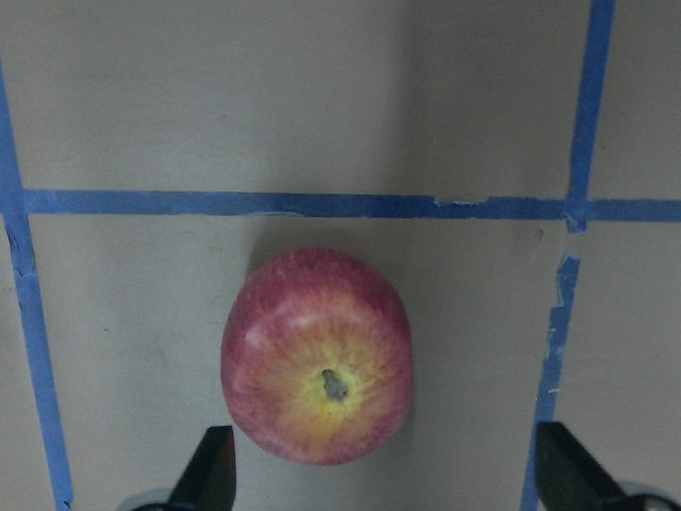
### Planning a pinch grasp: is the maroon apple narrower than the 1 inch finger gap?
no

